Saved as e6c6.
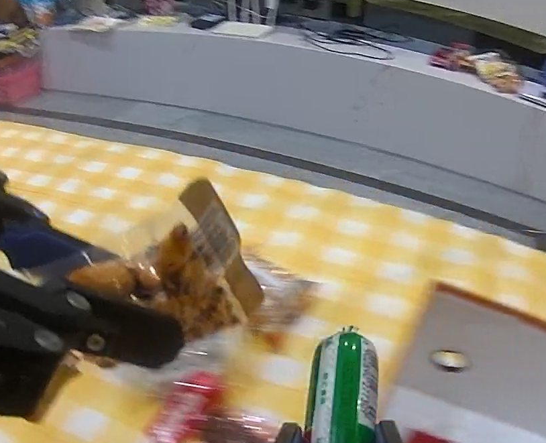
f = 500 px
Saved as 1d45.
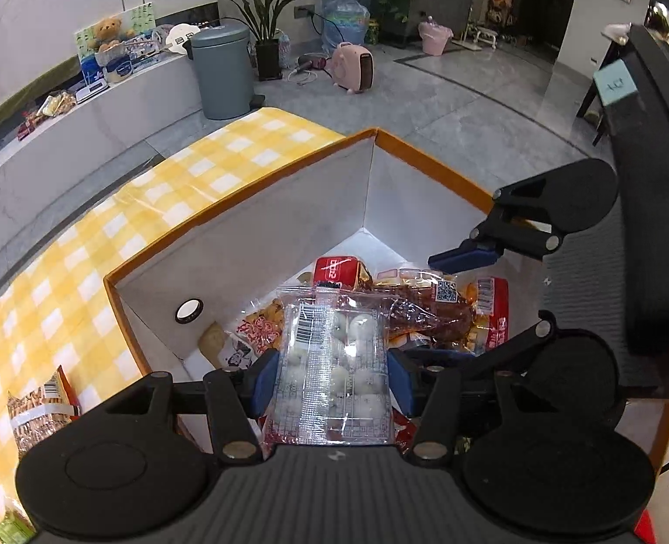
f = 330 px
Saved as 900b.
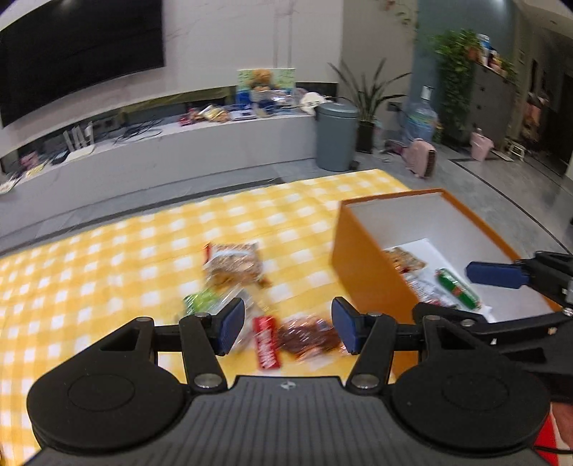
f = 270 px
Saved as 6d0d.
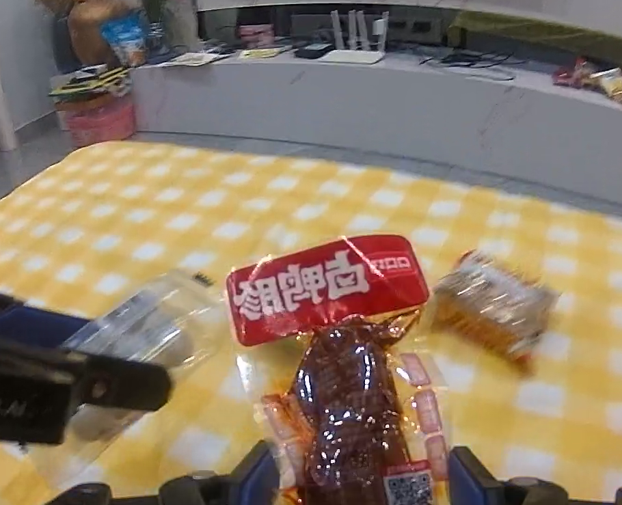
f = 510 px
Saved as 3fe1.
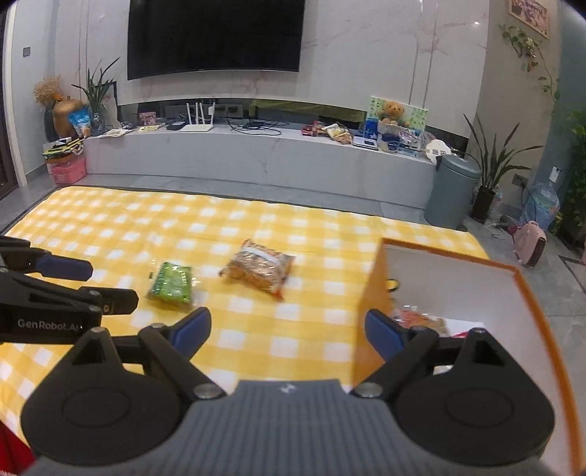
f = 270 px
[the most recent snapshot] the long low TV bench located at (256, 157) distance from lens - 1520 mm.
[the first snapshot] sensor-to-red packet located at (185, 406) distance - 352 mm.
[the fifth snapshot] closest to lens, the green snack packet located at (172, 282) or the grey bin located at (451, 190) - The green snack packet.
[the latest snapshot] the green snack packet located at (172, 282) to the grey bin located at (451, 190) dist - 1420 mm.
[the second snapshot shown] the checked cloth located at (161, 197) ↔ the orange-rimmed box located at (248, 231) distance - 205 mm.
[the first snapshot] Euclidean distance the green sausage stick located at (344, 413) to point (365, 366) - 18 mm.
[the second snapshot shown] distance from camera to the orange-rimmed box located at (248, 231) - 200 mm.
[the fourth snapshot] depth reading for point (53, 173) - 724 mm.
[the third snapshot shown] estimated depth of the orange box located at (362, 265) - 312 mm.
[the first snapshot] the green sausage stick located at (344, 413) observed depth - 135 mm.
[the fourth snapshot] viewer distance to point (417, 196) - 535 mm.
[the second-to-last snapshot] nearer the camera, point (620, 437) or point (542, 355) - Point (620, 437).
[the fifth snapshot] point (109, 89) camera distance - 1494 mm.
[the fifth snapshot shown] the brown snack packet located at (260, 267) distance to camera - 365 mm.
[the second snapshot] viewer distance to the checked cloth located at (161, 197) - 331 mm.
